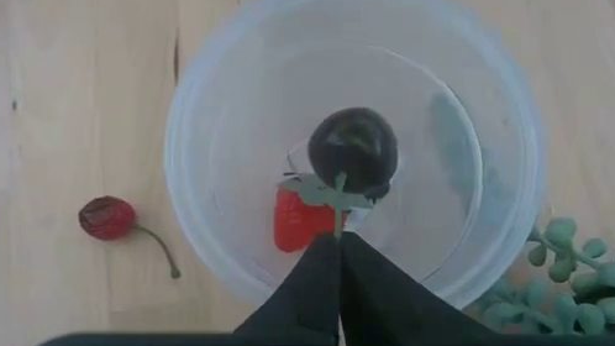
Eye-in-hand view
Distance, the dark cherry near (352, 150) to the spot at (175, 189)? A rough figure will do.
5 centimetres

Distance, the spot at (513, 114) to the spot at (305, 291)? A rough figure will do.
9 centimetres

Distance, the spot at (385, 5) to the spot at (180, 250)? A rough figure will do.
14 centimetres

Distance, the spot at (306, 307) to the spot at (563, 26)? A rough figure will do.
23 centimetres

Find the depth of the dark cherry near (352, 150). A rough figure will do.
12 centimetres

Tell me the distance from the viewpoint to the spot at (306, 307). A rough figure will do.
6 centimetres

